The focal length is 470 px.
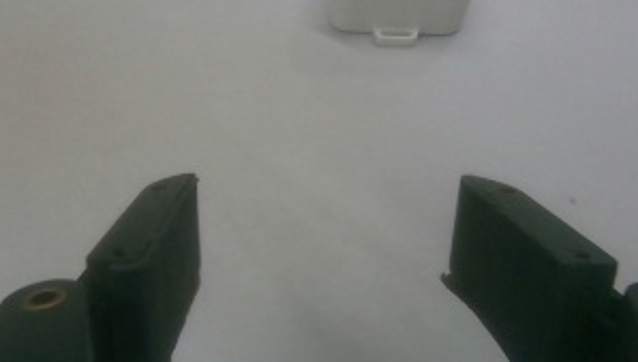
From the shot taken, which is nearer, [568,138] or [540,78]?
[568,138]

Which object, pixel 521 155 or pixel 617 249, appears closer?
pixel 617 249

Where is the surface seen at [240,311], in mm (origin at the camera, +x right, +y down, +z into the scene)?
(-27, 45, 159)

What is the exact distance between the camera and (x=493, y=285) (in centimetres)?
8.6

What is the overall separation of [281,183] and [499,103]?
0.109m

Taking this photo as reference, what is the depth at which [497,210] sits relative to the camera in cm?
8.6

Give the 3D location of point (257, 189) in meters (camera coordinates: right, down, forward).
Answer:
(-0.025, 0.003, 0.189)

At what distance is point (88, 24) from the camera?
25.4cm

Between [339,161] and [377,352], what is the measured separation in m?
0.079

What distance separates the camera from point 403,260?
0.172 metres

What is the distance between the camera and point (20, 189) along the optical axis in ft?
0.613

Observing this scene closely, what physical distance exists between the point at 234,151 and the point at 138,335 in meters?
0.139

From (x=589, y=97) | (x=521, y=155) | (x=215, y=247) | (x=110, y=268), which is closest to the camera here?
(x=110, y=268)

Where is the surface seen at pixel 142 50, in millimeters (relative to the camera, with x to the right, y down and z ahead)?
(-94, -70, 240)

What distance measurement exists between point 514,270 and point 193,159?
147mm

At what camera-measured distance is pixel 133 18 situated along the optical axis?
0.257m

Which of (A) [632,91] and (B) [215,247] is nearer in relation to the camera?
(B) [215,247]

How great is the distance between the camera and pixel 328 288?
0.165m

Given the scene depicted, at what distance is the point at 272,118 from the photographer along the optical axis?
0.212 m

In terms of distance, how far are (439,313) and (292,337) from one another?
5.0 cm

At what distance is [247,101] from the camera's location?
21.9 centimetres

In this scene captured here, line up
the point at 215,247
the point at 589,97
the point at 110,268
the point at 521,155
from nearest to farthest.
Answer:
the point at 110,268 → the point at 215,247 → the point at 521,155 → the point at 589,97
